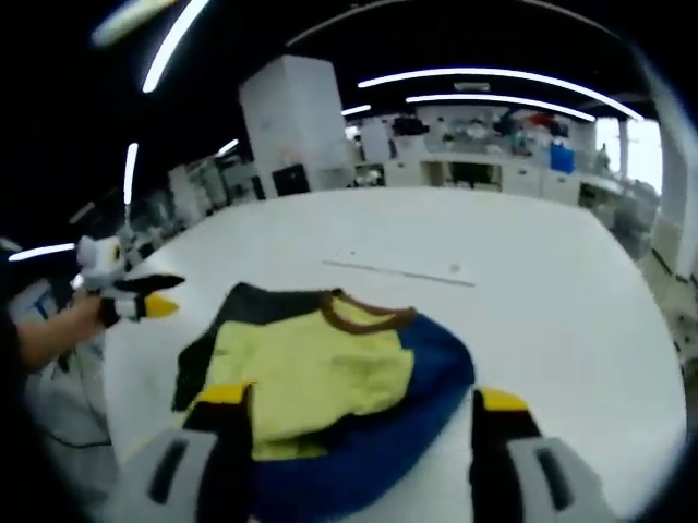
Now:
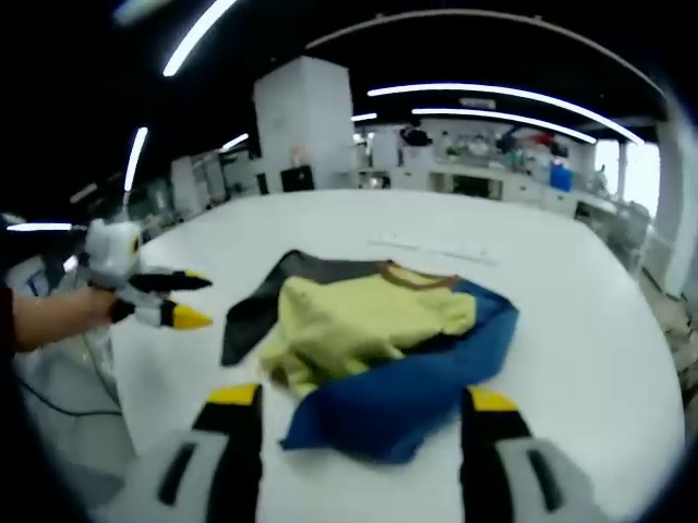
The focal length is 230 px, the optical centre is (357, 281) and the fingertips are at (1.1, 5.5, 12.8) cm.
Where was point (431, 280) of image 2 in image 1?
[377, 318]
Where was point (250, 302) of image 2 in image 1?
[197, 346]
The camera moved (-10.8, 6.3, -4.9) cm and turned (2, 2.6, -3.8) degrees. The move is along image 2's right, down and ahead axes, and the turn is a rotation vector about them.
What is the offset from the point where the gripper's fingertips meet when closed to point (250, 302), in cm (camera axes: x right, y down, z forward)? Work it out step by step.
In image 1: (197, 346)
Lens distortion: too large to triangulate
Depth by eye ~ 30.3 cm
Right of the camera ~ -15.4 cm
Down from the camera ~ 3.0 cm
Offset = (right, down, depth) - fingertips = (-15.4, 3.0, 30.3) - (1.1, 5.5, 12.8) = (-16.5, -2.5, 17.5) cm
Is that point where the fingertips would close? no
